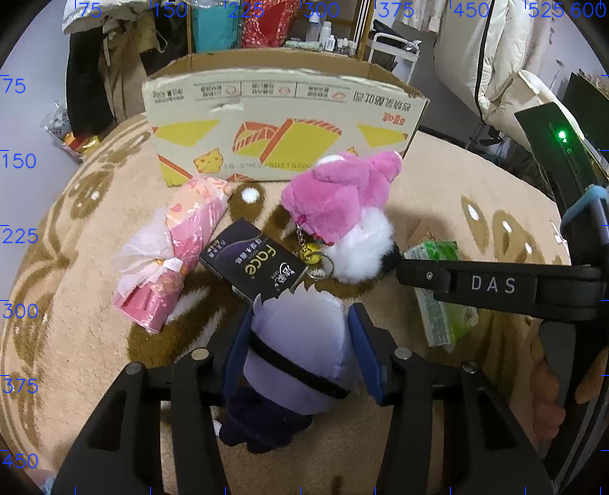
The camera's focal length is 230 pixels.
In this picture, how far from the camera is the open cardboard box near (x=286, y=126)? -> 0.176 m, roughly.
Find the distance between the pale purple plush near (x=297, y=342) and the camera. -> About 0.099 m from the camera.
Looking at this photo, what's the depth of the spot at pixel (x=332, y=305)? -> About 0.119 m.
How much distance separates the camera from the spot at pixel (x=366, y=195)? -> 0.169 m or so.
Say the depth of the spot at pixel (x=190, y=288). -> 0.159 m.
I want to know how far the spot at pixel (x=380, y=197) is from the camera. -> Around 0.177 m.
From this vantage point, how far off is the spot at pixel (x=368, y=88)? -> It's 0.151 m away.
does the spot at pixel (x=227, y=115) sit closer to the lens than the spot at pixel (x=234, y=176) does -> yes
